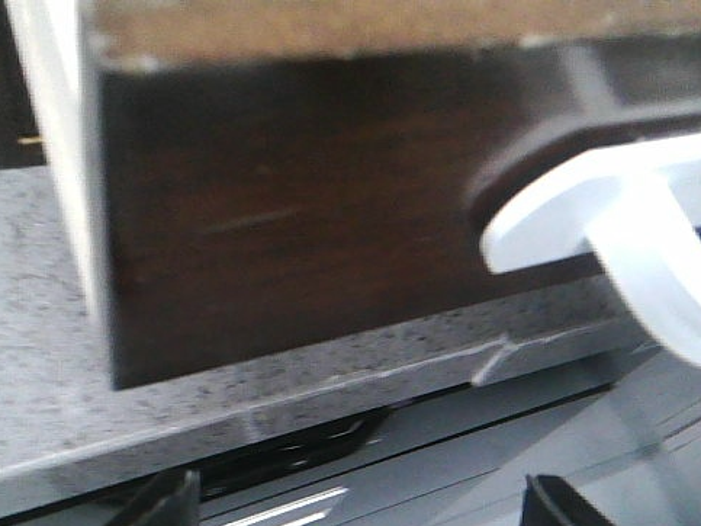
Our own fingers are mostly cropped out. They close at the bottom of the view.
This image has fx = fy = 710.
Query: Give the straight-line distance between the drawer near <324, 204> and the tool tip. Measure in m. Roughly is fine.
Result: 0.06
